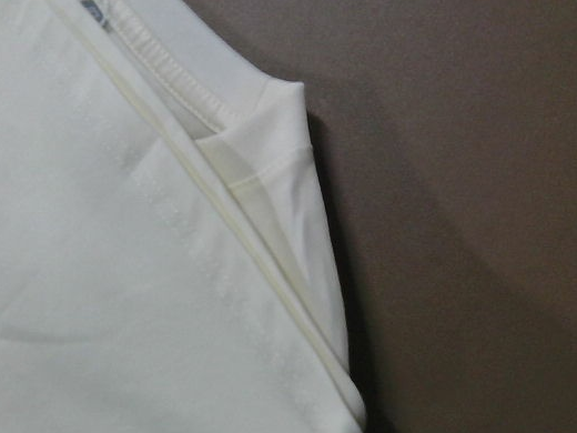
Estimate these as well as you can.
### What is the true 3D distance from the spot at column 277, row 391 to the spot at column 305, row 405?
About 1.3 cm.

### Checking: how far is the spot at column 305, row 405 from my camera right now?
I'd say 17.7 cm.

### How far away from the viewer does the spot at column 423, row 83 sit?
That's 18.2 cm.

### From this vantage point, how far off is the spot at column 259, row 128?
19.4 cm.

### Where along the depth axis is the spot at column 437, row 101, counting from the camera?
About 18.1 cm.

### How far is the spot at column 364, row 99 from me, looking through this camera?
Around 18.7 cm.

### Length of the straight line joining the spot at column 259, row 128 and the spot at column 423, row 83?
About 6.2 cm apart.

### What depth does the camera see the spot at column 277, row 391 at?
Roughly 18.6 cm from the viewpoint.

